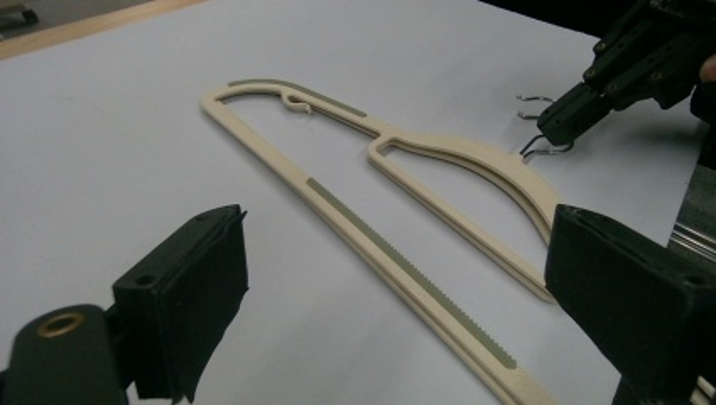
Could you check which is nearer to the camera, pixel (411, 83) or pixel (392, 269)?
Answer: Closer: pixel (392, 269)
Could you check which is nearer to the camera, pixel (117, 206) or pixel (661, 296)?
Answer: Closer: pixel (661, 296)
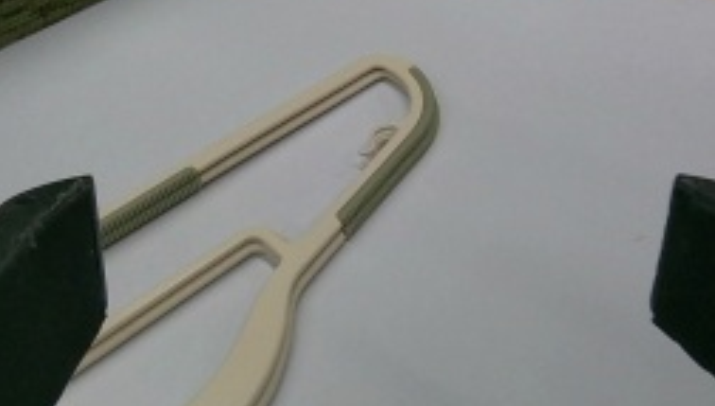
Could you check which is nearer to the camera, pixel (378, 129) or pixel (631, 350)?
Answer: Closer: pixel (631, 350)
Could you check which is nearer to the camera, pixel (444, 330) or pixel (80, 214)?
Answer: Closer: pixel (80, 214)
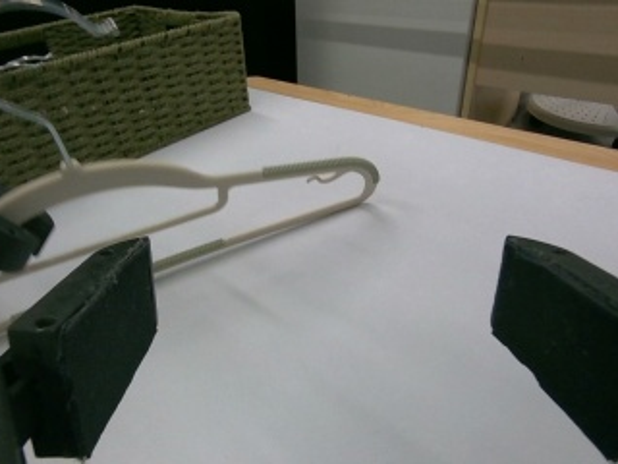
Could you check which is nearer to the camera, pixel (141, 434) or pixel (456, 105)?
Answer: Closer: pixel (141, 434)
Could you check which is nearer to the camera, pixel (551, 292) or pixel (360, 294)?
Answer: Closer: pixel (551, 292)
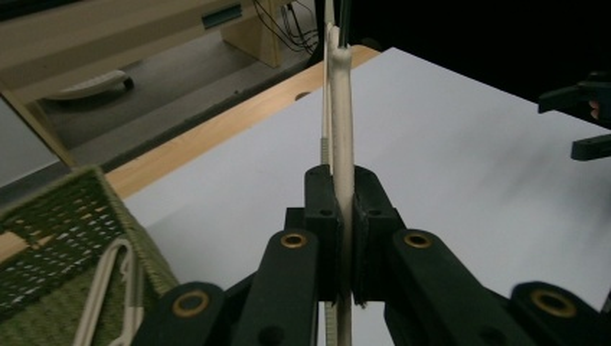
Could you check which is nearer to the camera, pixel (494, 313) or pixel (484, 263)?
Answer: Closer: pixel (494, 313)
Could you check which is nearer to the camera, pixel (201, 45) or pixel (458, 222)?
Answer: Closer: pixel (458, 222)
